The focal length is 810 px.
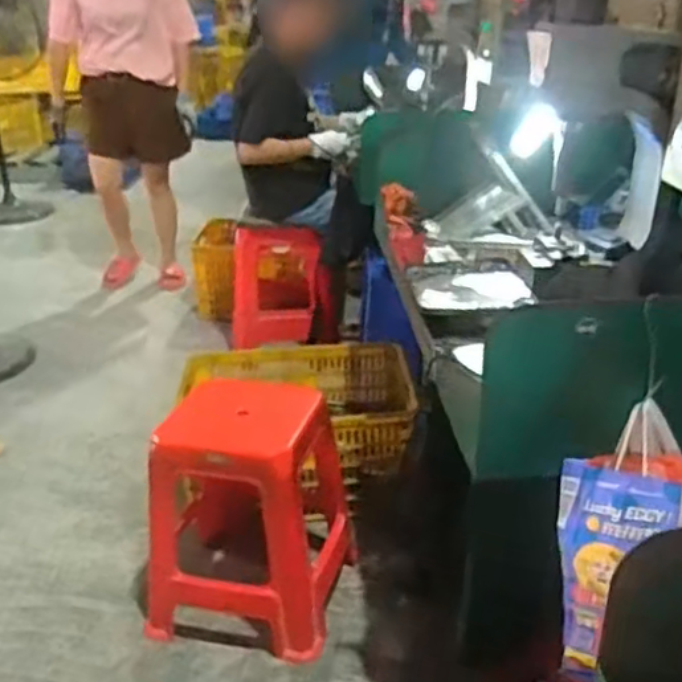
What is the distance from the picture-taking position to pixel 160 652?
5.347ft

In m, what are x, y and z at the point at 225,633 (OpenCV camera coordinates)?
(-0.241, 0.613, 1.676)

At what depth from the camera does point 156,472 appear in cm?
160.6

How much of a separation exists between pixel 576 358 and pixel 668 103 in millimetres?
695

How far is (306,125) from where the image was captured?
2587 millimetres

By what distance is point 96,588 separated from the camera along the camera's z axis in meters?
1.832

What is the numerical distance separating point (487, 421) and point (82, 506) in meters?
1.437

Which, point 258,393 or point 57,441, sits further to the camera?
point 57,441

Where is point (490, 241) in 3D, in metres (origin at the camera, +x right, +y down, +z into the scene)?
(0.349, -0.231, 1.883)

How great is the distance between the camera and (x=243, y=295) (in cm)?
290.5

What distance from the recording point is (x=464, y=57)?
8.546 feet

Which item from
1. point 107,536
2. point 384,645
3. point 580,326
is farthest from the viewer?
point 107,536

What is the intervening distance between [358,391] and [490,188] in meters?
0.738

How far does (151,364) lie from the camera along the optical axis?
2873 millimetres

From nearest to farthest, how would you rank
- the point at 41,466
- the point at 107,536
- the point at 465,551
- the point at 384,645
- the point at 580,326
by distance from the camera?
1. the point at 580,326
2. the point at 465,551
3. the point at 384,645
4. the point at 107,536
5. the point at 41,466

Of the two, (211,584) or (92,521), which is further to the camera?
(92,521)

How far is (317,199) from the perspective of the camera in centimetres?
268.6

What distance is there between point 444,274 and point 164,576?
83.6 cm

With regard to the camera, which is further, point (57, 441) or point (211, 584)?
point (57, 441)

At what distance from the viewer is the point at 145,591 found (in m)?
1.743

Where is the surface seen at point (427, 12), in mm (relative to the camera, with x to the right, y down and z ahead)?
(273, -1030, 2600)

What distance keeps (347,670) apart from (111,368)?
164.1cm

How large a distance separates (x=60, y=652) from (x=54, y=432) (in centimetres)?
90.7
